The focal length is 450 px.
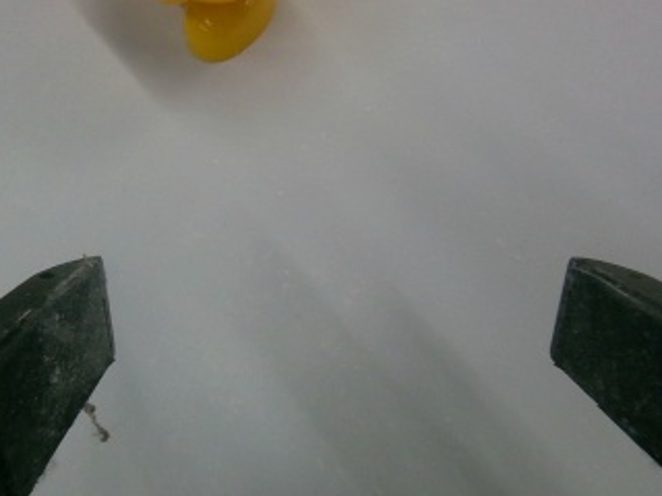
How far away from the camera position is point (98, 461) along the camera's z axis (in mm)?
126

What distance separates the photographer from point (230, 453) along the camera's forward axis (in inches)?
4.98

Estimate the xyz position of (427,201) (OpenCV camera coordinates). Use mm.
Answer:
(33, -16, 157)

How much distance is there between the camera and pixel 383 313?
0.14 m

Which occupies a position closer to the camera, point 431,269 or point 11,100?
point 431,269

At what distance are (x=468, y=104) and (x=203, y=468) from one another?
0.15 m

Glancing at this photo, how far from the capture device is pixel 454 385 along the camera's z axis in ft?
0.44

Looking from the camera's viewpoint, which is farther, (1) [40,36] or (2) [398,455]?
(1) [40,36]

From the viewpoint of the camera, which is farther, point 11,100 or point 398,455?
point 11,100

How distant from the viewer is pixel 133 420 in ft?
0.43

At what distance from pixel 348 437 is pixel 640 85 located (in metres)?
0.16

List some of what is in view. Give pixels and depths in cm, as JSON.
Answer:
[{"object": "bowl", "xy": [220, 25], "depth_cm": 17.3}]

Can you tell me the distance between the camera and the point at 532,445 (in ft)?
0.41

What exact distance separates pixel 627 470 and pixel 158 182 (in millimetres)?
169

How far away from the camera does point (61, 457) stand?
0.13 meters

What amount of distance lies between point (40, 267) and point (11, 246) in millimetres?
16

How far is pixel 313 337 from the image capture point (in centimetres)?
13.9

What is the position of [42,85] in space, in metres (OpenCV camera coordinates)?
(-0.125, -0.070, 0.184)
